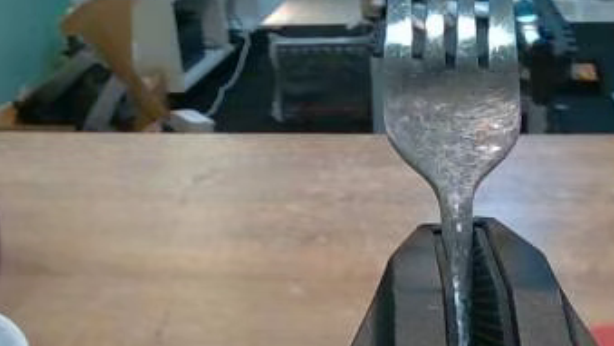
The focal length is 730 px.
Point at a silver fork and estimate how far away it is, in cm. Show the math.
Location: (451, 100)
Edges: (386, 130), (519, 125)
Size in the image = √((519 - 386)² + (130 - 125)²) = 133 px
True size ≈ 2.2 cm
Distance from the camera = focal length · true size / size in the image = 730 · 2.2 / 133 = 12.1 cm
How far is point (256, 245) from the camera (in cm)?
49.0
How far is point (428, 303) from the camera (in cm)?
8.1
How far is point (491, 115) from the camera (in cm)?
12.2
